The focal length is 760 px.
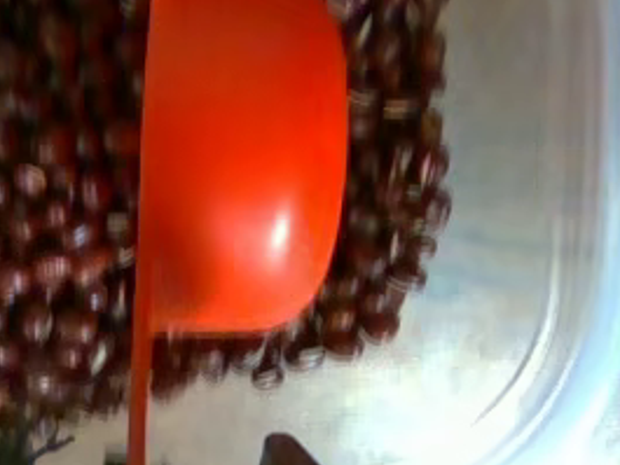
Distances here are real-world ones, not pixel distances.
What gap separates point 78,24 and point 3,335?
5.2 centimetres

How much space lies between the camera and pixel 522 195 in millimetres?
189

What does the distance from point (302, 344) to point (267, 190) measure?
44 millimetres

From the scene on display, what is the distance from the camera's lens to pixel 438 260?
0.627 ft

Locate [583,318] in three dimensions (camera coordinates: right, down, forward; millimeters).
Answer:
(65, 21, 203)

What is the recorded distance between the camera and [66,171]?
0.373 ft

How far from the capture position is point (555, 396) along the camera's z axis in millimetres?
210

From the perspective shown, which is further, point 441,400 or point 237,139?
point 441,400

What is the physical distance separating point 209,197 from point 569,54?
0.342 ft

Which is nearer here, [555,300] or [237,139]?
[237,139]

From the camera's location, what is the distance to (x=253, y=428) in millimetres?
199

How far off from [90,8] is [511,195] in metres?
0.113

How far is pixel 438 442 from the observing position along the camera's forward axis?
0.688ft

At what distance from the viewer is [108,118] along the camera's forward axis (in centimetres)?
11.6

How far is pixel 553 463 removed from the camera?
0.218 metres

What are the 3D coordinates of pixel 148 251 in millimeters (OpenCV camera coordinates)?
(-24, 3, 110)

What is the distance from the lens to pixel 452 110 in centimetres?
17.8

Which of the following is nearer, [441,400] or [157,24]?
[157,24]

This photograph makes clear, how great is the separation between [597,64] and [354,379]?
0.302ft

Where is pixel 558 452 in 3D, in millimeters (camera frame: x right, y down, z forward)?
(62, 57, 217)

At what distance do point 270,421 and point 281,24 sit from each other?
4.53 inches
